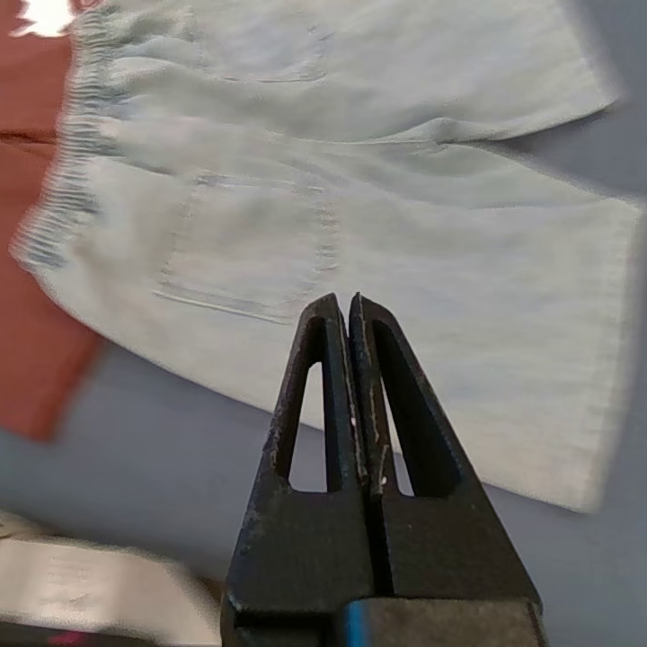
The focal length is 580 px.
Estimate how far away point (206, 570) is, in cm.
47.6
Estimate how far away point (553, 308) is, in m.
0.50
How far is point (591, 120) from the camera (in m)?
0.55
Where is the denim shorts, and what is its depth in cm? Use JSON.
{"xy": [346, 208], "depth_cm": 52.4}
